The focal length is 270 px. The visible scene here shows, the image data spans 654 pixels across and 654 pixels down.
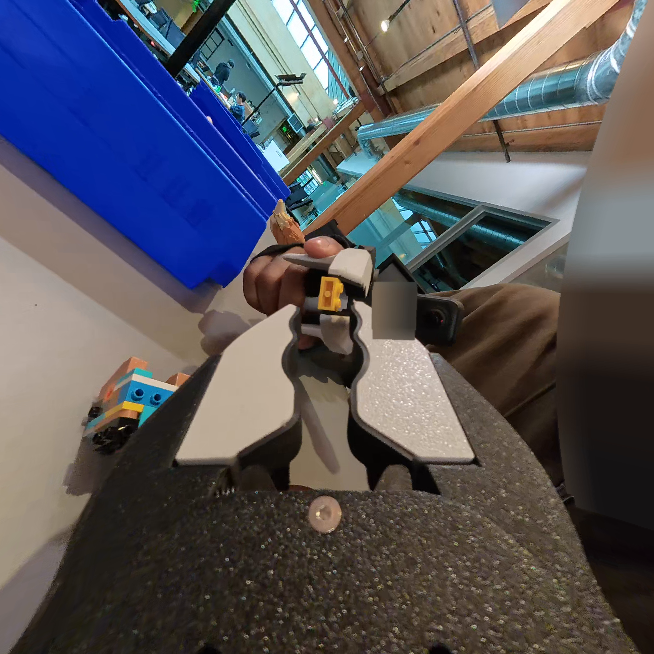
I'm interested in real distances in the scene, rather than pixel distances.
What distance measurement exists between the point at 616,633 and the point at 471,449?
0.030 m

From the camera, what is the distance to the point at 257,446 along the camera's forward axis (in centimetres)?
6.5

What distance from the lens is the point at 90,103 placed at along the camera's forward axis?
188mm

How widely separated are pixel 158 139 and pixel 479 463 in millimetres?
270

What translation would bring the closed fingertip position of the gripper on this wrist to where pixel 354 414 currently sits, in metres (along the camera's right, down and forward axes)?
(0.008, 0.033, -0.071)

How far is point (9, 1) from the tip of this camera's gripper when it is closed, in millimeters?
262

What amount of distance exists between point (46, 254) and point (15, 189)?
0.057 metres

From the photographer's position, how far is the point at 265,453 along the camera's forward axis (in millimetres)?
67

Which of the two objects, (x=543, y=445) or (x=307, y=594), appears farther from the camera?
(x=543, y=445)

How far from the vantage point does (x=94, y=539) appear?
5.0 centimetres

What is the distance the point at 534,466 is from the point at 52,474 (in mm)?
164

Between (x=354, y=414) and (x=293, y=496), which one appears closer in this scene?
(x=293, y=496)

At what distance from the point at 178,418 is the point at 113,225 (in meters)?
0.243

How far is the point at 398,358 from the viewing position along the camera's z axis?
3.61 inches

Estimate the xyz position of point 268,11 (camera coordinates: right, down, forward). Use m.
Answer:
(-1.004, -5.458, 4.745)

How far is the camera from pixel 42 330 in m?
0.139

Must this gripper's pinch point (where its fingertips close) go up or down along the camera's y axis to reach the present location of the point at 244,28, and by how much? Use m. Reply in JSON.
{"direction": "up", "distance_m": 5.218}

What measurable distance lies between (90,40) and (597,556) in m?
0.493

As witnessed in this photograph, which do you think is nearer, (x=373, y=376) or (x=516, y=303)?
(x=373, y=376)

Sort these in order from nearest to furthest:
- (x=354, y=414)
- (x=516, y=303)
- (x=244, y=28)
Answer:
(x=354, y=414) < (x=516, y=303) < (x=244, y=28)

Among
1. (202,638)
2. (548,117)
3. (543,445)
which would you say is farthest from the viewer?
(548,117)

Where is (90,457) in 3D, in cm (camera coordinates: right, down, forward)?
(-10.5, 5.8, 12.2)

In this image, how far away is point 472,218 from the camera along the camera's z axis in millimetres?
3065

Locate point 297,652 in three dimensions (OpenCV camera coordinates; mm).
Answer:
(-4, 43, 36)

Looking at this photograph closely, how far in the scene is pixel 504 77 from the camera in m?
1.476

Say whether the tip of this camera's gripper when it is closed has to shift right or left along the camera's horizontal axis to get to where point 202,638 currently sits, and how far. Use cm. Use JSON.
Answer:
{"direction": "left", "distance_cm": 1.7}

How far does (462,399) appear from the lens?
3.04 inches
